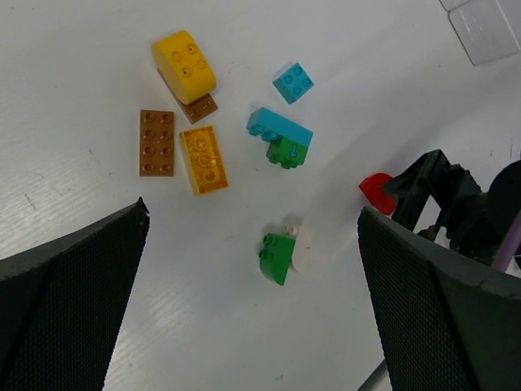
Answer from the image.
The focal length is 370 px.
To back off from the yellow brick @ (x=183, y=66), should the gripper head left or right in the camera's view? Format: JSON
=> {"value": "right"}
In a horizontally flipped copy of this photo, which side would the small teal brick @ (x=294, y=83) be on compared with the yellow brick @ (x=183, y=66), left or right? Format: JSON
=> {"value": "left"}
